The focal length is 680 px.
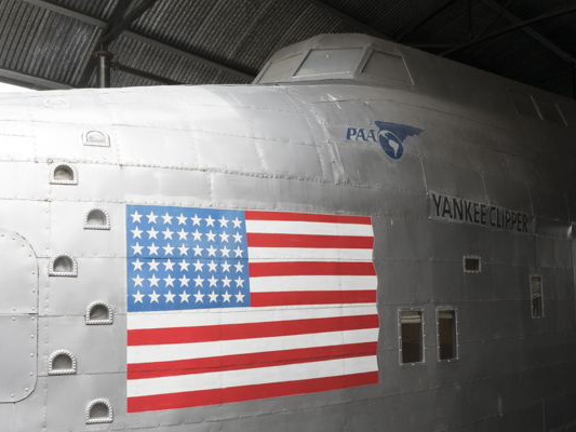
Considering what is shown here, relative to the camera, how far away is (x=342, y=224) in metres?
6.69

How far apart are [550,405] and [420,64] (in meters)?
4.86

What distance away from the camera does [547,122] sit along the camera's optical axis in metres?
10.6

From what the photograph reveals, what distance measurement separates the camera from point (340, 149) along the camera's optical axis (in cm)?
697

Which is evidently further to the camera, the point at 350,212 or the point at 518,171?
the point at 518,171

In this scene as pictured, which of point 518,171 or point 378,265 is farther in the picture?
point 518,171

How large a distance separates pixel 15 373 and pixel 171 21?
1028cm

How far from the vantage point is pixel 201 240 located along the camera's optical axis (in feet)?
19.3

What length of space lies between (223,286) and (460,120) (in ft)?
13.8

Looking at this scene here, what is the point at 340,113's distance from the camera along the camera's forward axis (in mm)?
7298

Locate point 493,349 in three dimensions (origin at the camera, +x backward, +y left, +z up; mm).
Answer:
(-8095, -2445, -1596)

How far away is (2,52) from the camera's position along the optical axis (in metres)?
12.9

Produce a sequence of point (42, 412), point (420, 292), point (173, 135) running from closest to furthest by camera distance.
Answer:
1. point (42, 412)
2. point (173, 135)
3. point (420, 292)

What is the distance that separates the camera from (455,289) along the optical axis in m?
7.67

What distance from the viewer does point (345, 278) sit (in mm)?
6601

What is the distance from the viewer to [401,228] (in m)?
7.17

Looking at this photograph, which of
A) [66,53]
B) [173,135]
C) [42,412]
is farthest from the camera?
[66,53]

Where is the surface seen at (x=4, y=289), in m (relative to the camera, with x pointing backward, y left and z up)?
(-5.06, 2.14, -0.56)

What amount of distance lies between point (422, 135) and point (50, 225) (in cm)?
430

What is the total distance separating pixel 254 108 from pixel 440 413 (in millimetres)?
3749

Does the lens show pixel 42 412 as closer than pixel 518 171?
Yes

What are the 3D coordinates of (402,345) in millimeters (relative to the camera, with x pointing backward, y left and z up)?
(-6989, -1181, -1337)

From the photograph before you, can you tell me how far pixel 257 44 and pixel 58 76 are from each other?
4.24m
